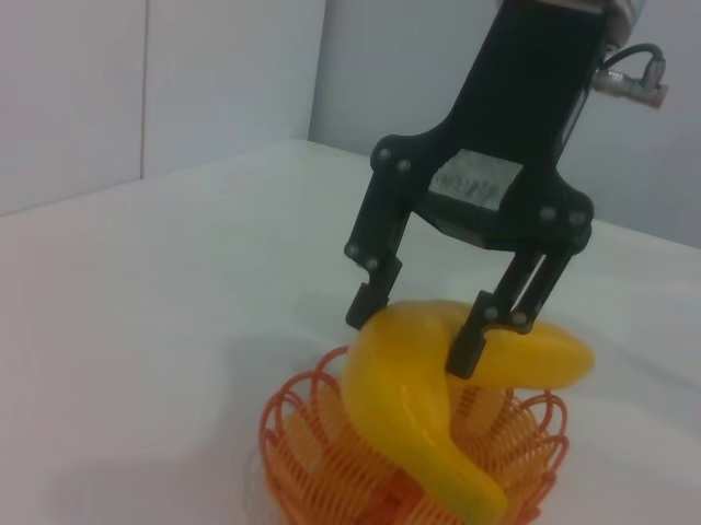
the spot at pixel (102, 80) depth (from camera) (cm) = 62
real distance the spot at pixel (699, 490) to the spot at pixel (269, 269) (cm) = 34
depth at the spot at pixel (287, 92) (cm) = 95
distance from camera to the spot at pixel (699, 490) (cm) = 38
